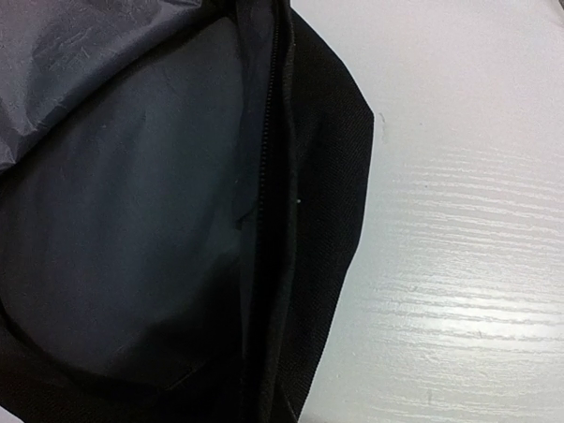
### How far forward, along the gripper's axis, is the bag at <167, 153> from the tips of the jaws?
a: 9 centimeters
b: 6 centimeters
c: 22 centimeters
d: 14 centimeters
a

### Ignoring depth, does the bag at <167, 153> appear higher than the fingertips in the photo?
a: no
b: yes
b

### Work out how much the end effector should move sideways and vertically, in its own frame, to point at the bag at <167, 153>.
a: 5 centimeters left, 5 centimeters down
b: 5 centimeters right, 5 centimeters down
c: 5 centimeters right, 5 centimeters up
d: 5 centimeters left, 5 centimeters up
d

